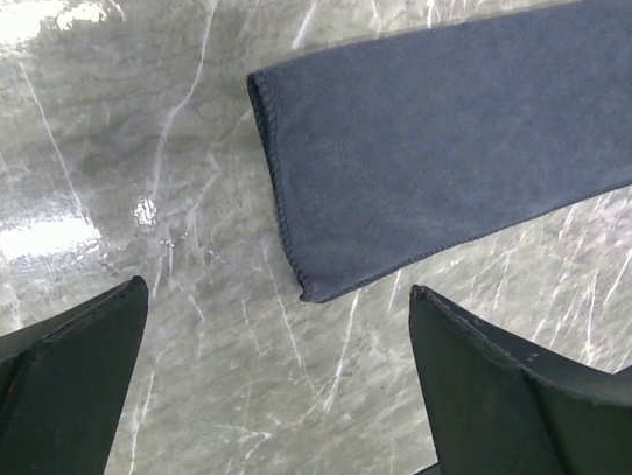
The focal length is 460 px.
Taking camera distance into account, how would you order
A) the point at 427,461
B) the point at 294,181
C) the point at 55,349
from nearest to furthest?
the point at 55,349, the point at 294,181, the point at 427,461

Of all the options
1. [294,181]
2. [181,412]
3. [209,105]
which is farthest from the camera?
[181,412]

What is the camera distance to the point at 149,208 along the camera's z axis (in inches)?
8.95

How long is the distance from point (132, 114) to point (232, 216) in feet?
0.238

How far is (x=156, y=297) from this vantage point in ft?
0.808

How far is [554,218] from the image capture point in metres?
0.367

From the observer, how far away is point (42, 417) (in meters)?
0.086

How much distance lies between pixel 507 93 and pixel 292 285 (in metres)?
0.184

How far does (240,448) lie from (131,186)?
19.9 centimetres

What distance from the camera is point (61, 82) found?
0.192m

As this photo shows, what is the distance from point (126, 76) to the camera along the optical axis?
0.202 metres

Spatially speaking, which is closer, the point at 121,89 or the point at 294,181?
the point at 121,89

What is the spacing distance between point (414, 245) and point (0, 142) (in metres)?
0.239

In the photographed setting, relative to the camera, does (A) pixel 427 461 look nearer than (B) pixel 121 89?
No

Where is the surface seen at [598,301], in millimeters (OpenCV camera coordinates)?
(265, 60, 437)

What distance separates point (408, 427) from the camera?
1.258ft

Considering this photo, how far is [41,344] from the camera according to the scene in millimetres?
88

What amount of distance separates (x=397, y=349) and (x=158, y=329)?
17.7 cm

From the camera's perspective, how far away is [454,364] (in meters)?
0.108

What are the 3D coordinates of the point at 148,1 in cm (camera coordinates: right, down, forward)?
(-7.3, -10.3, 19.6)

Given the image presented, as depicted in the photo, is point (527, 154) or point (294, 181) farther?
point (527, 154)

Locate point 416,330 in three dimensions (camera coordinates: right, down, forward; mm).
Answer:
(31, 29, 141)

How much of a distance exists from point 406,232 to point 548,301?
7.29 inches
